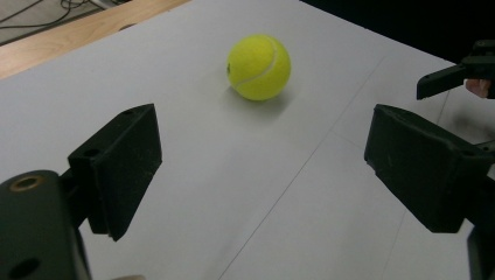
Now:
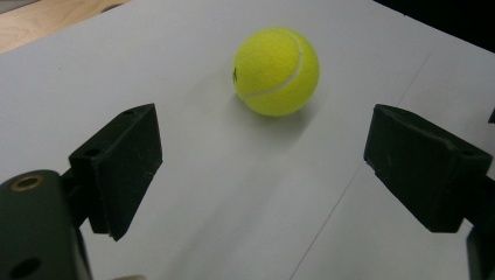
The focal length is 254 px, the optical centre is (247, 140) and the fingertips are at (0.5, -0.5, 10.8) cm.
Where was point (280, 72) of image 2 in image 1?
[261, 64]
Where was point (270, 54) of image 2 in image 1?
[253, 51]
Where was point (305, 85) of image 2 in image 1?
[280, 74]
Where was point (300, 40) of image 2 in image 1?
[275, 42]
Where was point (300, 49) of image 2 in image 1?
[275, 48]
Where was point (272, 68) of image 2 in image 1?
[255, 61]
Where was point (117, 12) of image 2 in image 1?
[132, 29]
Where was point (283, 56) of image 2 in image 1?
[262, 52]
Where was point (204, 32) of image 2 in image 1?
[203, 43]
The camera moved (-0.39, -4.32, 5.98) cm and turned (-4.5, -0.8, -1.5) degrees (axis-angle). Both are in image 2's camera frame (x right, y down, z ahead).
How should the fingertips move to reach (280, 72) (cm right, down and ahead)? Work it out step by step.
In image 1: (261, 64)
Lens distortion: small
Without the rotation = (261, 64) rotated by (4.5, 0.8, 1.5) degrees = (267, 42)
Parallax in y = 42 - 72 = -30 px
Pixels from centre = 42 - 140 = -98 px
Depth = (focal length * move down - pixels from centre * move ahead) / parallax = (254 * (-4.32) - (-98) * 5.98) / (-30) = (-1097.28 - (-586.04)) / (-30) = -511.24 / (-30) = 17.0 cm
Right of the camera = (x - centre x) * depth / focal length = (280 - 247) * 17.0 / 254 = 2.2 cm
Down from the camera = (y - centre y) * depth / focal length = (72 - 140) * 17.0 / 254 = -4.6 cm
From the fingertips = (right, down, depth) - fingertips = (2.2, -4.6, 17.0) - (0.5, -0.5, 10.8) = (1.7, -4.1, 6.2) cm
Between the fingers? no
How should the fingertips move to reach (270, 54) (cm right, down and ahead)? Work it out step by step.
In image 1: (253, 51)
Lens distortion: small
Without the rotation = (253, 51) rotated by (4.5, 0.8, 1.5) degrees = (259, 28)
Parallax in y = 28 - 54 = -26 px
Pixels from centre = 28 - 140 = -112 px
Depth = (focal length * move down - pixels from centre * move ahead) / parallax = (254 * (-4.32) - (-112) * 5.98) / (-26) = (-1097.28 - (-669.76)) / (-26) = -427.52 / (-26) = 16.4 cm
Right of the camera = (x - centre x) * depth / focal length = (270 - 247) * 16.4 / 254 = 1.5 cm
Down from the camera = (y - centre y) * depth / focal length = (54 - 140) * 16.4 / 254 = -5.6 cm
From the fingertips = (right, down, depth) - fingertips = (1.5, -5.6, 16.4) - (0.5, -0.5, 10.8) = (1.0, -5.1, 5.6) cm
Between the fingers? no
